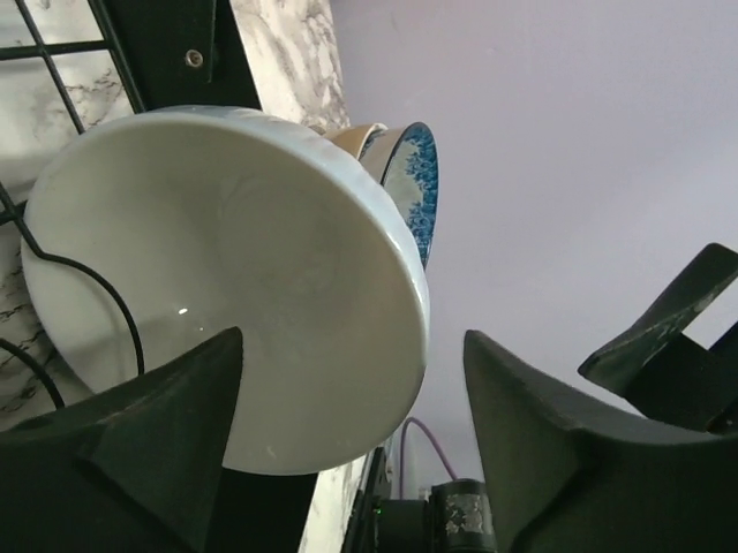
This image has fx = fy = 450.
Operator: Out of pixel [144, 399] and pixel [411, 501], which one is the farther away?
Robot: pixel [411, 501]
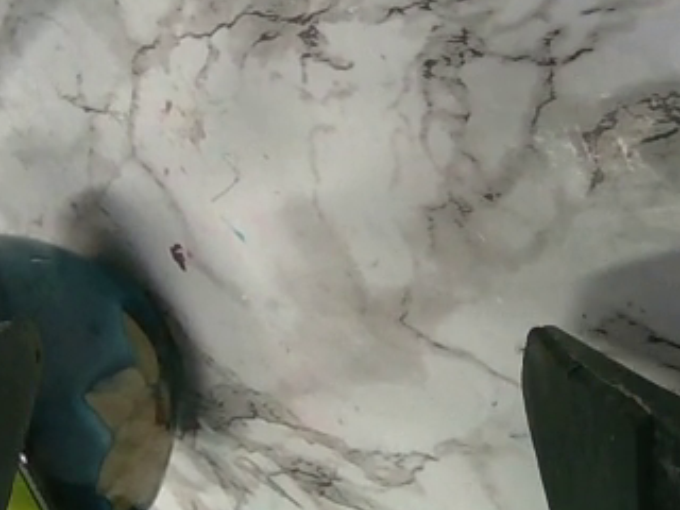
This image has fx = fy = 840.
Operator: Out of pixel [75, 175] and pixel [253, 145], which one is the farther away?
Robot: pixel [75, 175]
